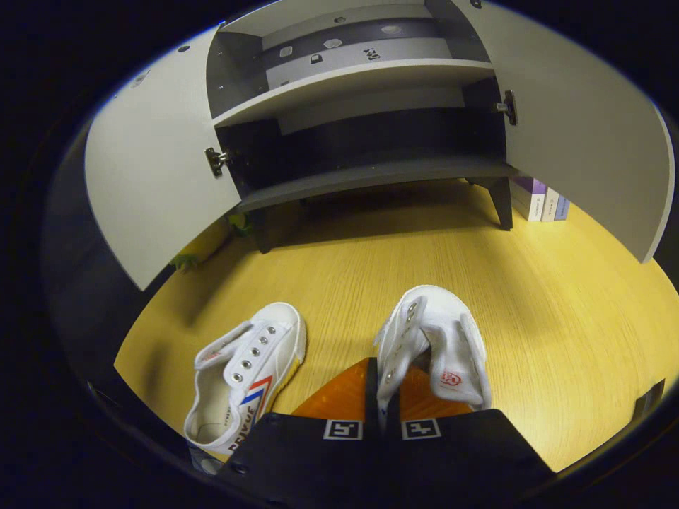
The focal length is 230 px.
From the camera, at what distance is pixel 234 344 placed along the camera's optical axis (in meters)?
0.182

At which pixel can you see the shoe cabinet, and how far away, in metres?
(356, 170), 0.353 metres

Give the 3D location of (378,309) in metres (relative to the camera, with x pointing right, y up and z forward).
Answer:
(0.045, -0.074, 0.256)

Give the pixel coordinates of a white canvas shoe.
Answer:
(444,340)

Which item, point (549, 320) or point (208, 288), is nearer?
point (549, 320)

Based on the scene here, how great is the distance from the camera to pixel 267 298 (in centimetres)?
33.2

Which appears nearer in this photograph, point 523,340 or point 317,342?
point 523,340

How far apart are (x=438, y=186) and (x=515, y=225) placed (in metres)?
0.252

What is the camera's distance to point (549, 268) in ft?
0.682

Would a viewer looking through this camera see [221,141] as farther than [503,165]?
Yes

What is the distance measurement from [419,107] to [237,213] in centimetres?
46.4

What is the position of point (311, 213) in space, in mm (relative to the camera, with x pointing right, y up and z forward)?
(-71, 114, 553)

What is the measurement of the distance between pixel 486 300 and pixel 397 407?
0.201 metres

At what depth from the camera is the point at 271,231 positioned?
53.2 centimetres

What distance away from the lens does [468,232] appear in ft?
1.064

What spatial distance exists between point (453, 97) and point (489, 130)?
0.183m

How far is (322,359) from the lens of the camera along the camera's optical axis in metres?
0.222

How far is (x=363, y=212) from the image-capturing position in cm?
47.9

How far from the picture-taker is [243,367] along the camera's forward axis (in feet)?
0.535
